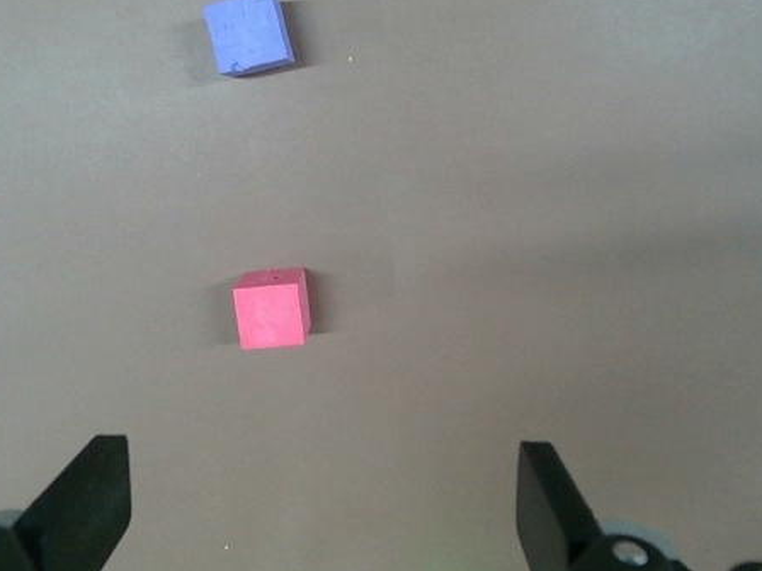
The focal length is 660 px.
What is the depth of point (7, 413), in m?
0.69
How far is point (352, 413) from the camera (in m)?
0.69
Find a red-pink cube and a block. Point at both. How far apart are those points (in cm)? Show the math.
Red-pink cube: at (271, 298), depth ≈ 60.5 cm
Block: at (249, 31), depth ≈ 56.3 cm
Gap across the image ≈ 23.3 cm
Depth gap = 60.5 − 56.3 = 4.2 cm
Distance = √(gap across the image² + depth gap²) = √(23.3² + 4.2²) = 23.7 cm
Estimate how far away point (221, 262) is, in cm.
66.0
